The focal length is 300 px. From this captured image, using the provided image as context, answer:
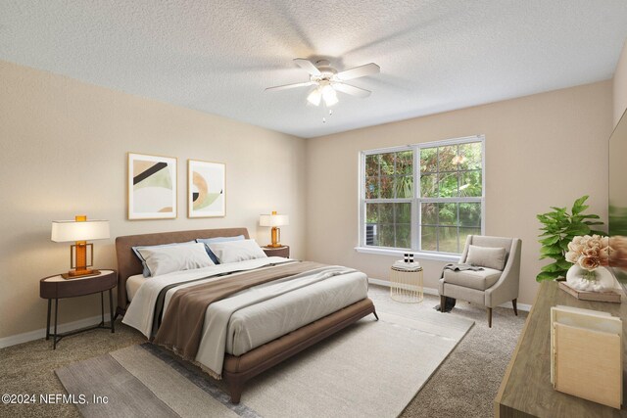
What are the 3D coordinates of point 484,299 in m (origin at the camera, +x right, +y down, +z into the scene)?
(1.92, 1.01, 3.40)

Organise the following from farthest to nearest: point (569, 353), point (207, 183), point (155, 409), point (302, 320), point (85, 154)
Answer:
point (207, 183)
point (85, 154)
point (302, 320)
point (155, 409)
point (569, 353)

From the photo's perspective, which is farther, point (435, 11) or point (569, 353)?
point (435, 11)

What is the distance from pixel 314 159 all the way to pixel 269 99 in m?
2.31

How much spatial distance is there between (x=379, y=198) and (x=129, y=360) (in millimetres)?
4186

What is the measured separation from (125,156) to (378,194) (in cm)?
389

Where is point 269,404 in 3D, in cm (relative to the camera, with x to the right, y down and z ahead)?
(-30, 135, 210)

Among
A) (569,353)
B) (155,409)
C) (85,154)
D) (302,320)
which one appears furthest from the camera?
(85,154)

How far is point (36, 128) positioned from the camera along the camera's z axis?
3.12m

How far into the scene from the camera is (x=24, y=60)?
291cm

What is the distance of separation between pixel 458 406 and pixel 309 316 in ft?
4.21

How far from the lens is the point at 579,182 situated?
3.55 metres

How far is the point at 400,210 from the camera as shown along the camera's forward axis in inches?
202

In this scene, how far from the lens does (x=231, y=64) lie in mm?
2984

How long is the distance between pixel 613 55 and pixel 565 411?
350cm

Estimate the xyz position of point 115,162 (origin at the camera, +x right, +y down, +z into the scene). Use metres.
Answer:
(-2.42, -0.56, 3.70)

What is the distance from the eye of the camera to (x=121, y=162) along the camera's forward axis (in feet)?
12.3

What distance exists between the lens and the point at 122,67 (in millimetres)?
3043

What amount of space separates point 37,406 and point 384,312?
130 inches

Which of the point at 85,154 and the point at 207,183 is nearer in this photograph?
the point at 85,154

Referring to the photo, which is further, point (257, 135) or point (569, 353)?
point (257, 135)

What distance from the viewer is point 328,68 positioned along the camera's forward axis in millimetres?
2873

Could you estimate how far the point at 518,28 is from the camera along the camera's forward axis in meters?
2.40
